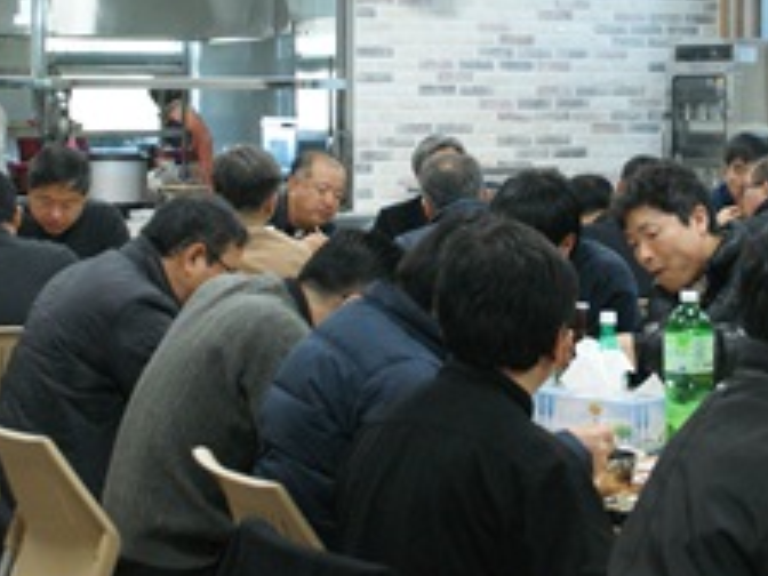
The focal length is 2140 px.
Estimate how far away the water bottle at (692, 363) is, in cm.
393.0
